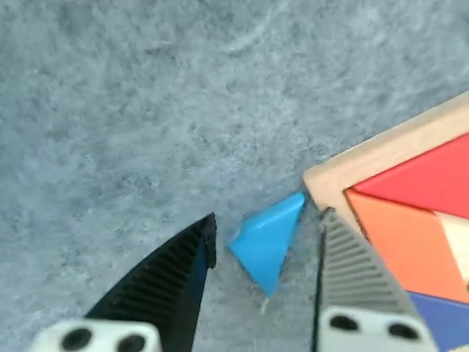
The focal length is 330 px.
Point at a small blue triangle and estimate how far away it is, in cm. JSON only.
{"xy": [261, 245], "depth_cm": 12.4}
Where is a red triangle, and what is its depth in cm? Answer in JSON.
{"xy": [432, 181], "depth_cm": 11.0}
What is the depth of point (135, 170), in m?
0.117
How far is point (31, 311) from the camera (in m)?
0.148
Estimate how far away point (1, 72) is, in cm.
10.2
